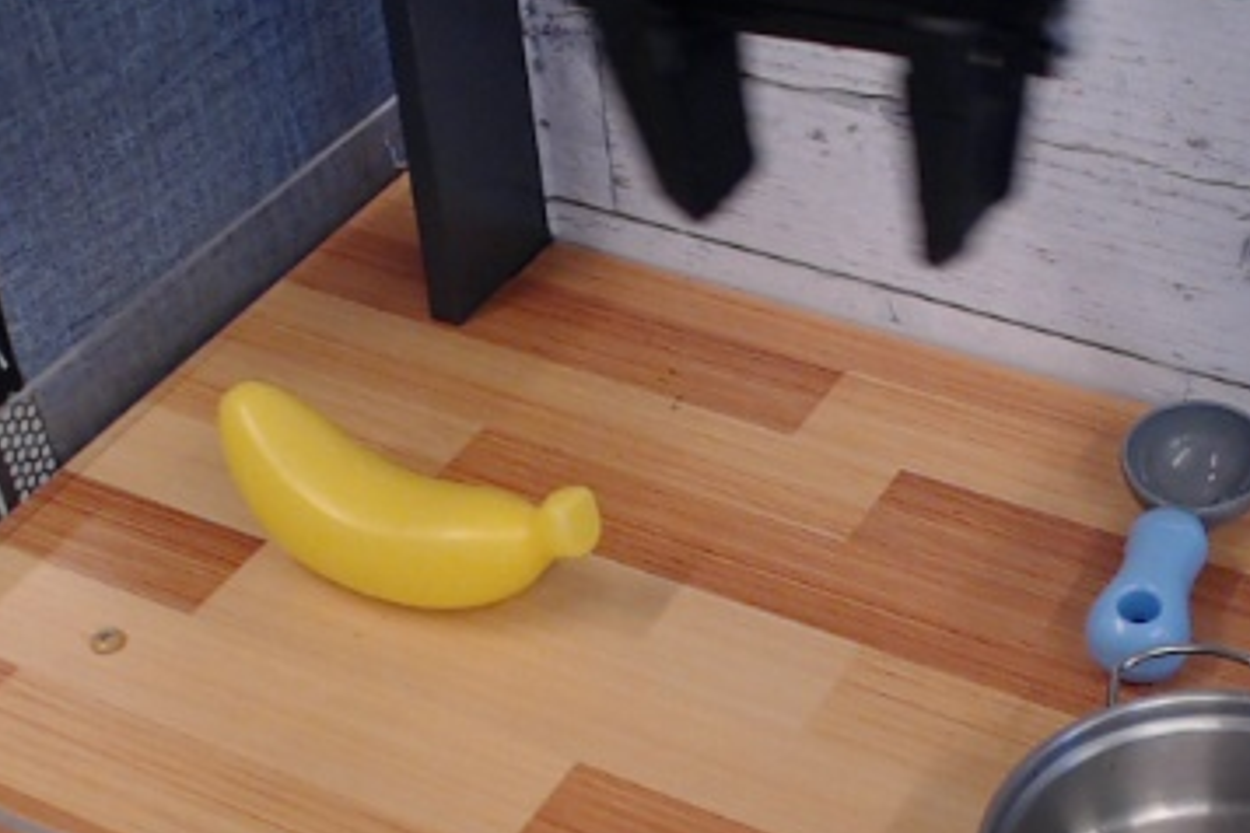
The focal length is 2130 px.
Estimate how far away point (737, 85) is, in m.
0.421
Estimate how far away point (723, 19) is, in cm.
39.1
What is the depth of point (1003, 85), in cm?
37.2
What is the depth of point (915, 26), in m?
0.364
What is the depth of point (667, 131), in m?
0.405
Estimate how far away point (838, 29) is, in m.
0.380
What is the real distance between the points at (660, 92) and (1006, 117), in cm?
6.5
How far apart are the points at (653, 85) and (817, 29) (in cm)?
3.5
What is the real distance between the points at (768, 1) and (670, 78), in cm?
2.7
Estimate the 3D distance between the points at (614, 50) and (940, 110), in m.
0.068
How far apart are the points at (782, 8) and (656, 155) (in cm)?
4.3
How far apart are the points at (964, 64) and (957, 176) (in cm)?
2.4
